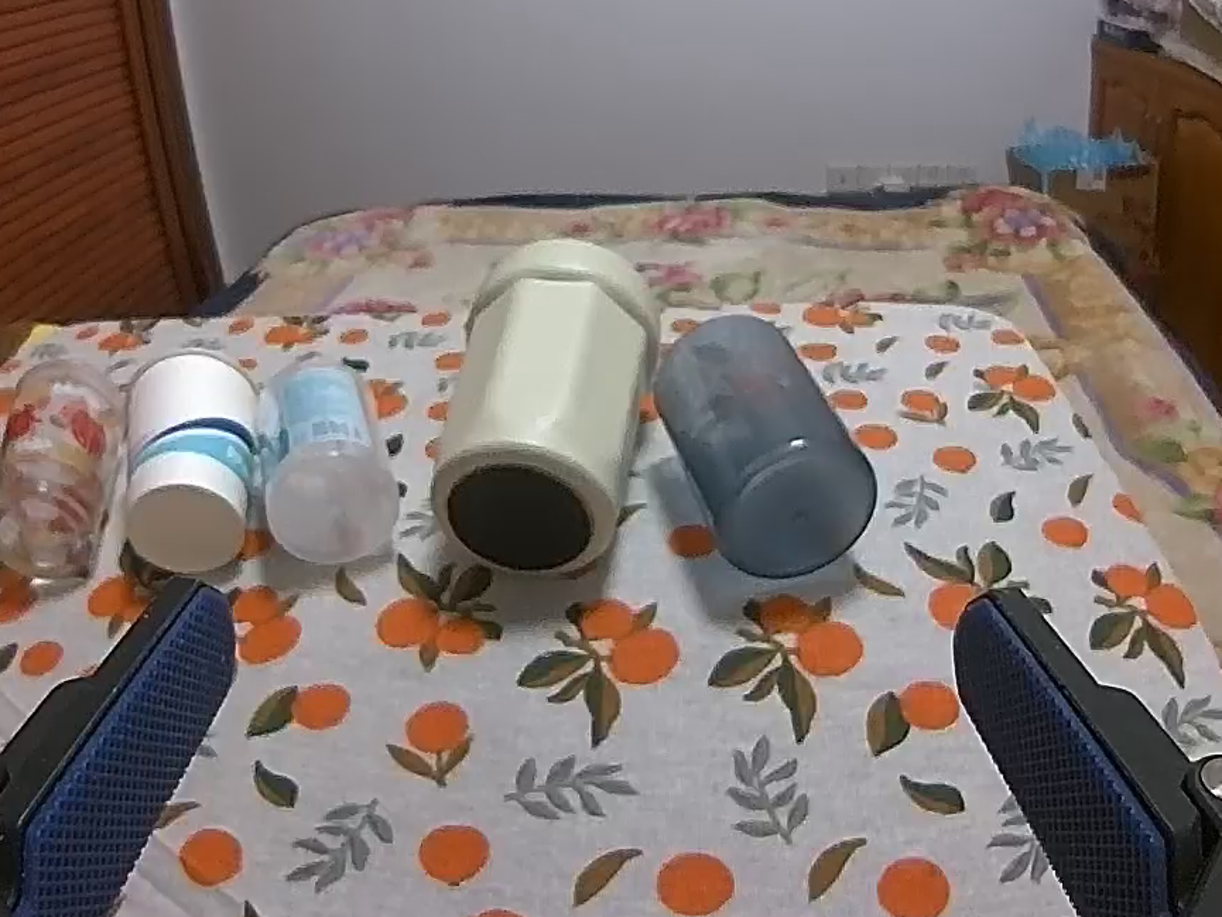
**Question:** the dark blue translucent cup at [763, 441] broader than 13cm
Write 1 for yes and 0 for no.
**Answer:** 0

**Question:** Is the floral bed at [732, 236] or the dark blue translucent cup at [763, 441] the nearer one? Tell me briefly.
**Answer:** The dark blue translucent cup is the nearer one.

**Question:** Is the table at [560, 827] or is the big cream cup at [541, 426] the farther one from the camera? Tell me briefly.
**Answer:** The big cream cup sits farther back.

**Question:** Where along the depth axis is the light blue plastic cup at [327, 455], counting from the camera? Tell me briefly.
**Answer:** That's 31.9cm.

